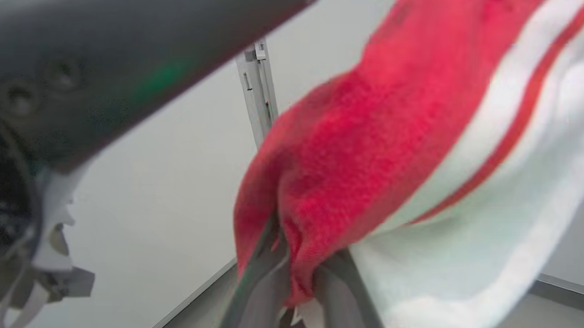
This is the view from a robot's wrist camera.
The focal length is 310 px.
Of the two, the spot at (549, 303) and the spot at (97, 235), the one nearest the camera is the spot at (97, 235).
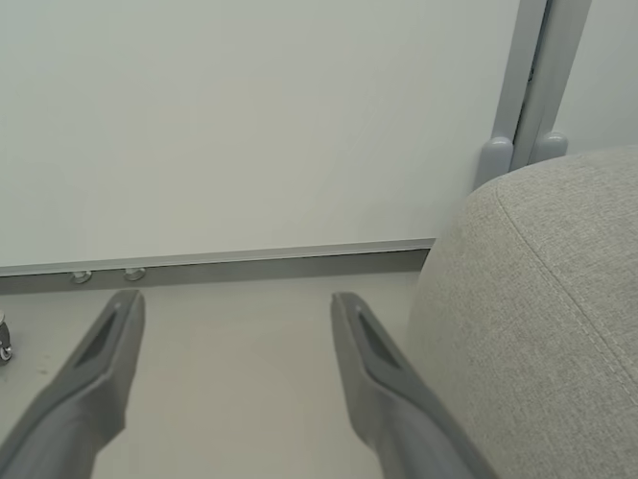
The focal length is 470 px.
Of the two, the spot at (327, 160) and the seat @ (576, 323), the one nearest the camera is the seat @ (576, 323).
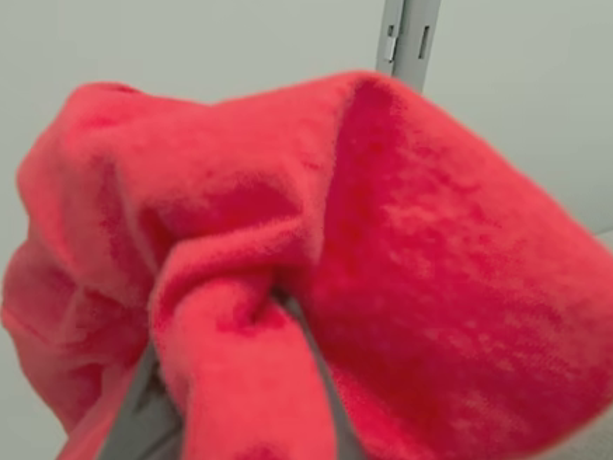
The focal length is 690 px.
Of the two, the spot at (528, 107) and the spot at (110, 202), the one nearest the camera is the spot at (110, 202).
